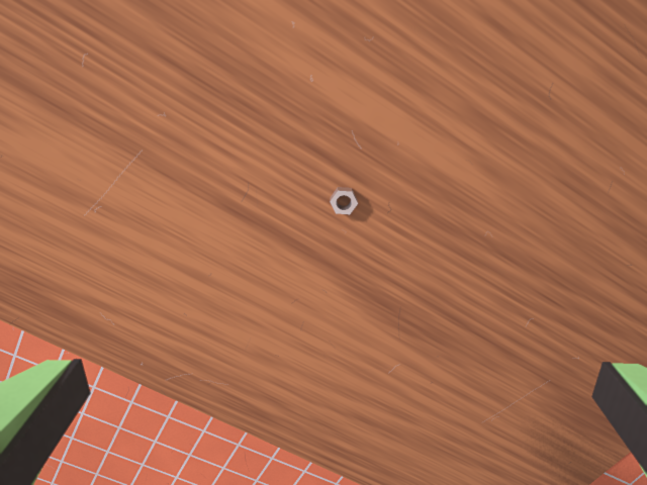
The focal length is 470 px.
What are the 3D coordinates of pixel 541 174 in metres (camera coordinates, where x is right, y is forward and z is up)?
(0.086, 0.184, 0.027)

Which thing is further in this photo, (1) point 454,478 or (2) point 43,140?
(1) point 454,478

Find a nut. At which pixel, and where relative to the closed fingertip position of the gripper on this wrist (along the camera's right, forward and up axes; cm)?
[345,208], offset (0.5, 9.5, 4.0)

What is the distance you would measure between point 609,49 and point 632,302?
0.360ft

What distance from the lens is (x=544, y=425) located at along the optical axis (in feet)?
0.780

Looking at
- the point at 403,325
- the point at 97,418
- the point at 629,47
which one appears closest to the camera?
the point at 629,47

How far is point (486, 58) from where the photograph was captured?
16.7 centimetres

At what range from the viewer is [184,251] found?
20.1 cm

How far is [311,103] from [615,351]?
0.586ft

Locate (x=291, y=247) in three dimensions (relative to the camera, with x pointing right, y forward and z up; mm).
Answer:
(-14, 199, -2)

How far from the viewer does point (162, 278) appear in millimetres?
207

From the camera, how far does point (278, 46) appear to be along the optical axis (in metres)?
0.167

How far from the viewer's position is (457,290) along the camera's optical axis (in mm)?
206

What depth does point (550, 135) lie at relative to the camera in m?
0.178

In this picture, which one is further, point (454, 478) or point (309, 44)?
point (454, 478)

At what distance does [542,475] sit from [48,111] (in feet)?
0.960

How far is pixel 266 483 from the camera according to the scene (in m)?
0.261

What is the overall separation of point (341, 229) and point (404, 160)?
0.038m
